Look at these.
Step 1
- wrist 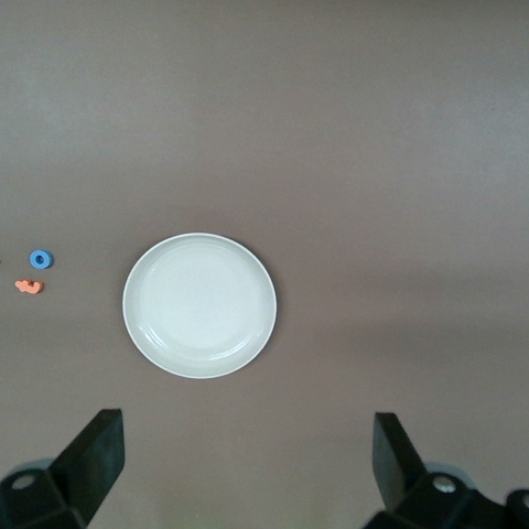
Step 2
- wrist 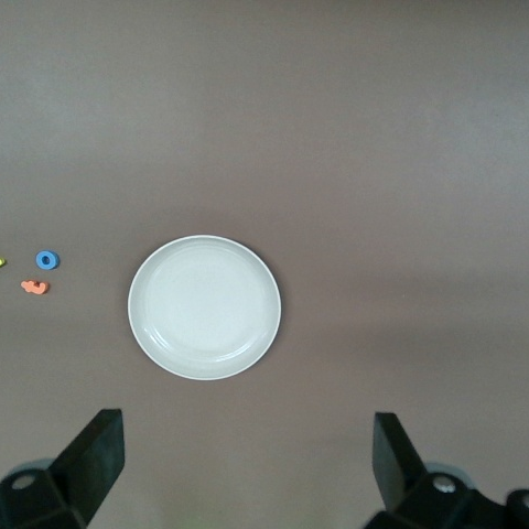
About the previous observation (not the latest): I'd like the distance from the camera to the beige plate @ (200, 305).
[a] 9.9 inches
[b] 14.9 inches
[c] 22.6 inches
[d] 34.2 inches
c
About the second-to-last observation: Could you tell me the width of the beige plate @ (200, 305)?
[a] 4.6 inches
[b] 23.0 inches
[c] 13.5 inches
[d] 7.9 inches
d
